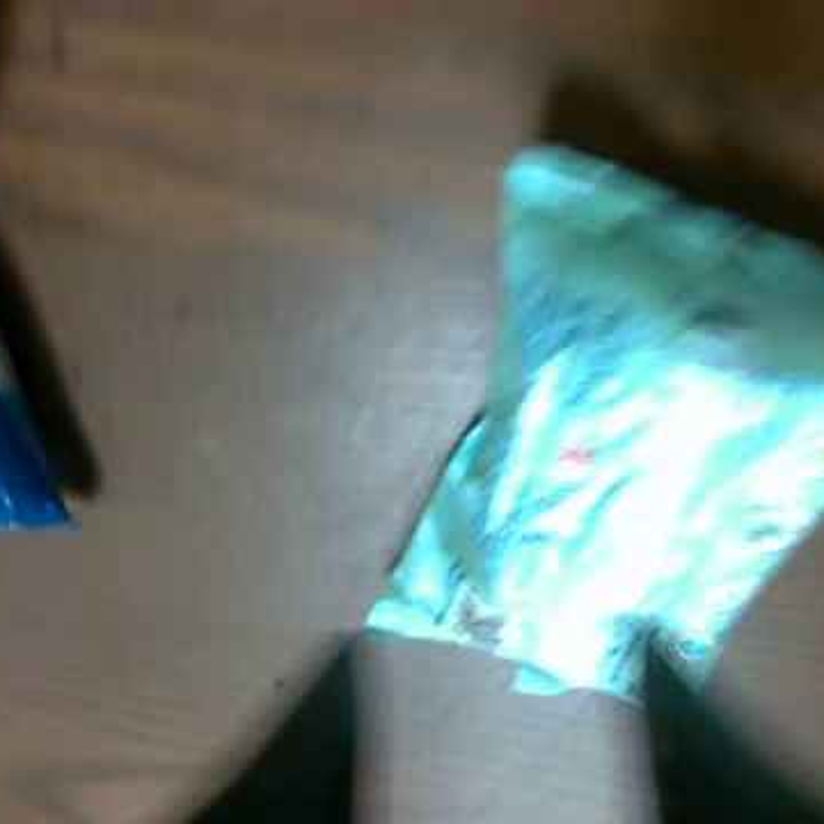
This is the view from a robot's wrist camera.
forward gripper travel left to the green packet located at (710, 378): 3.5 centimetres.
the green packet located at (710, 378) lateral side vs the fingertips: Right.
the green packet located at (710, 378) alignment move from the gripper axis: 3.6 centimetres to the right, 2.8 centimetres up.
